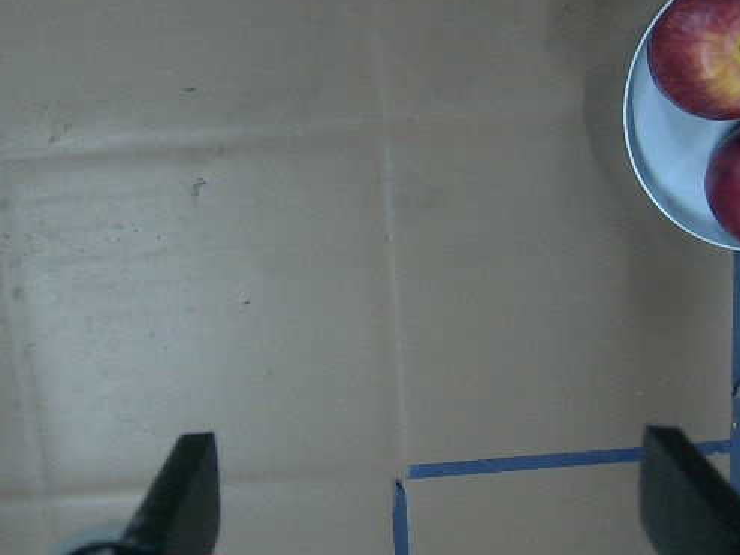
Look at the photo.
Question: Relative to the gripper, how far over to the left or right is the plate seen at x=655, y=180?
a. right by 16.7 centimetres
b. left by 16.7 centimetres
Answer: a

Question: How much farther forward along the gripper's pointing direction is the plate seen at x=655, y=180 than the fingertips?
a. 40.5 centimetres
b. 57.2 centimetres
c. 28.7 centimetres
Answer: c

